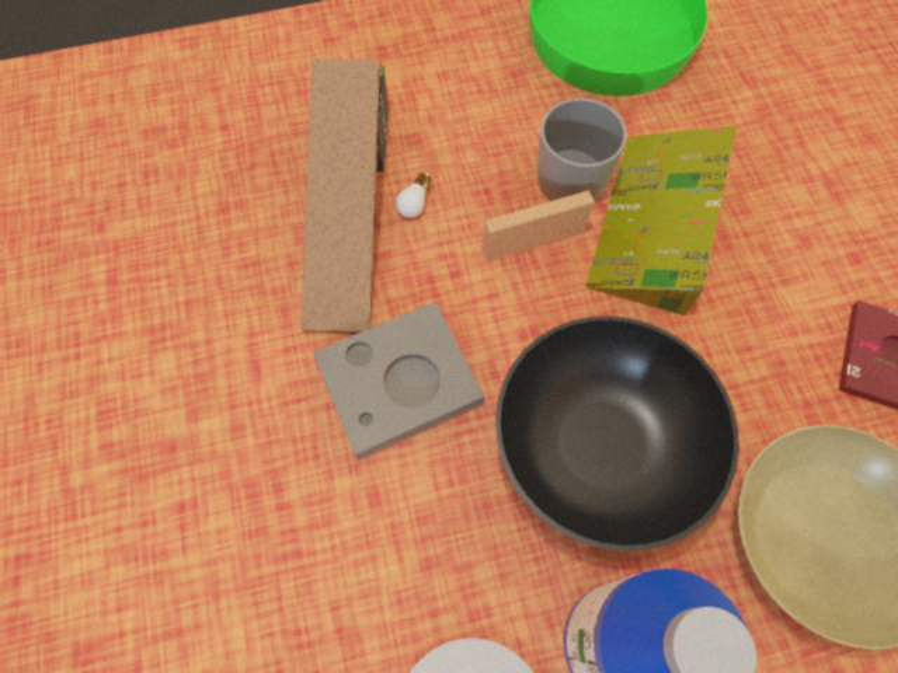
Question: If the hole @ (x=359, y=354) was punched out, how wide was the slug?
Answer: 0.7 inches

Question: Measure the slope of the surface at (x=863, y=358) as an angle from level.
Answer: 0°

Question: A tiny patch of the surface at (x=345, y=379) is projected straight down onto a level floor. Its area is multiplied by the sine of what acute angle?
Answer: 90°

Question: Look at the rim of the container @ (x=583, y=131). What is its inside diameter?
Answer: 2.1 inches

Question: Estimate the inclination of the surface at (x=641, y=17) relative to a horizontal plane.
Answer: 0°

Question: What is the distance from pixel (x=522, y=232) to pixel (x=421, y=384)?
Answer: 4.9 inches

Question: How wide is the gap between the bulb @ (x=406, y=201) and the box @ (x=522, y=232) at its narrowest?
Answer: 2.0 inches

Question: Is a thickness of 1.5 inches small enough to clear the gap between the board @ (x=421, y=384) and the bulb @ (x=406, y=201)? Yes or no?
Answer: yes

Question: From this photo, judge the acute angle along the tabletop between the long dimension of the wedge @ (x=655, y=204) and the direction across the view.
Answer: 72°

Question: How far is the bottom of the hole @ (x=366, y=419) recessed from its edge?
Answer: 0.2 inches

